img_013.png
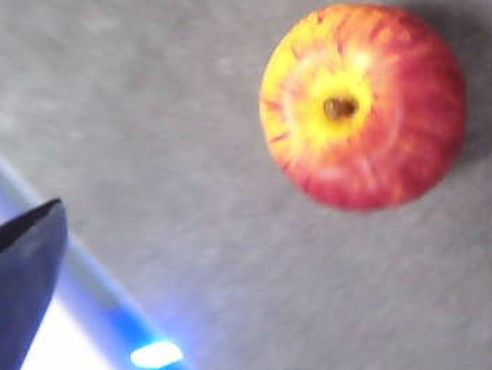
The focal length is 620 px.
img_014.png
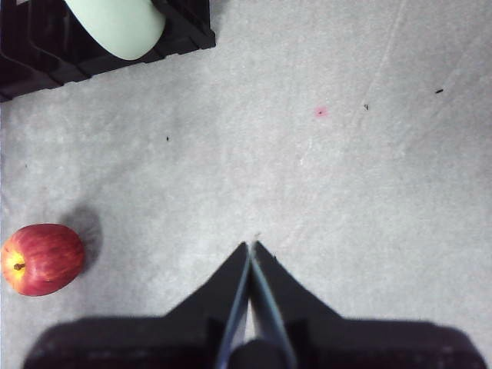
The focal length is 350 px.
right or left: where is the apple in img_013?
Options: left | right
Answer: right
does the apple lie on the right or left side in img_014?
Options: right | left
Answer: left
